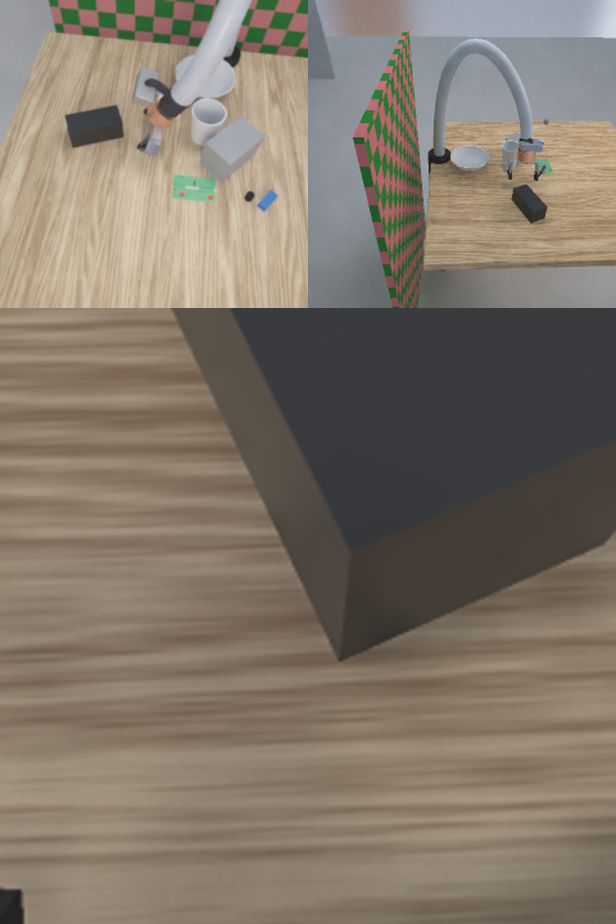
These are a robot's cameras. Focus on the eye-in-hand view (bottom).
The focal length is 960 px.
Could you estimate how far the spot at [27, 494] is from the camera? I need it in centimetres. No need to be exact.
The camera is 17 centimetres from the spot at [27, 494].
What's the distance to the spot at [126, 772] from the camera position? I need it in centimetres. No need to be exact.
Close to 15 centimetres.
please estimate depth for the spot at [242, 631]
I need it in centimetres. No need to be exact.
Looks like 16 centimetres.
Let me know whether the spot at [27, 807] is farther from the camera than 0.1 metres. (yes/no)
yes
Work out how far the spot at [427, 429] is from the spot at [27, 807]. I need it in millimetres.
My estimate is 87 millimetres.
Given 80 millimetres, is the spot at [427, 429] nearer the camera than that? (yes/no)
no
